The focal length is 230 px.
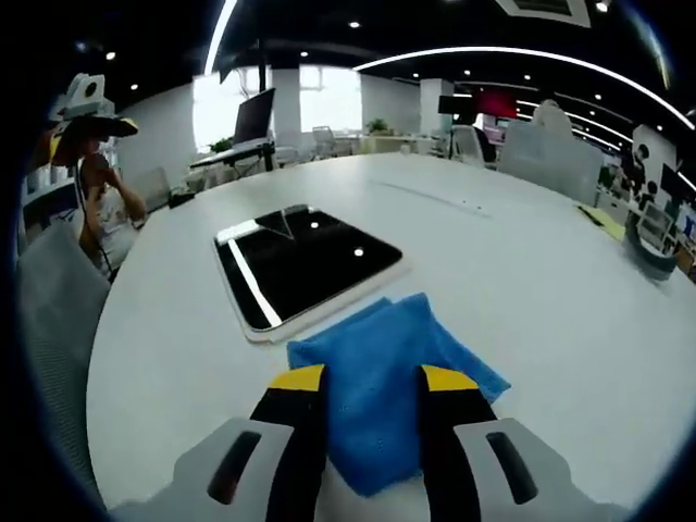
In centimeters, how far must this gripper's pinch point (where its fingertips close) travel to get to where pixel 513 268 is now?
19.2

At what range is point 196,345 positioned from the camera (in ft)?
0.478

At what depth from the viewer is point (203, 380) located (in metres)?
0.121

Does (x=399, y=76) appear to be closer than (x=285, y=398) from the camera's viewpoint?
No

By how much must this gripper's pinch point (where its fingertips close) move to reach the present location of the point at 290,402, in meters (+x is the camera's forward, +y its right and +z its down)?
(-0.058, -0.037, -0.006)

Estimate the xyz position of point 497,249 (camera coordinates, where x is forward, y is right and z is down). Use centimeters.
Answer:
(25.2, 16.8, -2.2)

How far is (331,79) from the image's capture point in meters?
3.298

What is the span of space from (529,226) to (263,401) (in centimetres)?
42.6

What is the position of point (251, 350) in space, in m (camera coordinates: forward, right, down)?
(0.146, -0.081, 0.061)

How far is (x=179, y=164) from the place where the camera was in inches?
101.44

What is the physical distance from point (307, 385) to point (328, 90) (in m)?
4.785

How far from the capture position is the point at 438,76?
10.686 ft

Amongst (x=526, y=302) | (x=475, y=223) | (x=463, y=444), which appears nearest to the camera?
(x=463, y=444)

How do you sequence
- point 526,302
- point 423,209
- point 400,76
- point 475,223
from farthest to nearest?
point 400,76, point 423,209, point 475,223, point 526,302

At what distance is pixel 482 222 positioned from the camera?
0.320 meters

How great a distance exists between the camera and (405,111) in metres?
4.377

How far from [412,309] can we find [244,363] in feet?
0.404

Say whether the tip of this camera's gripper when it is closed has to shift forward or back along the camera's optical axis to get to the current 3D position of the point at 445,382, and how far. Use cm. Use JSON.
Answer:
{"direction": "back", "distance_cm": 4.2}

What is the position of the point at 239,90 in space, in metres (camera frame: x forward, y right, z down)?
(2.674, -2.153, -3.086)

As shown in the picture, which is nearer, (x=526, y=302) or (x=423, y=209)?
(x=526, y=302)

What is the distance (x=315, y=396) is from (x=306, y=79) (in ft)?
15.490

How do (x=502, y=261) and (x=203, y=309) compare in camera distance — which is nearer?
(x=203, y=309)

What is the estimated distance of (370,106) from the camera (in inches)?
153.73

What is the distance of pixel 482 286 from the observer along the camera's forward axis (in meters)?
0.197

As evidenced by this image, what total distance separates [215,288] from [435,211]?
331mm

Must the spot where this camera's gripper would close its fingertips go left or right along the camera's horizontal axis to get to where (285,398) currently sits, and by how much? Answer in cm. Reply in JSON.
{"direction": "left", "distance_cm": 4.0}

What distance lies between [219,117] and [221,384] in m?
4.337
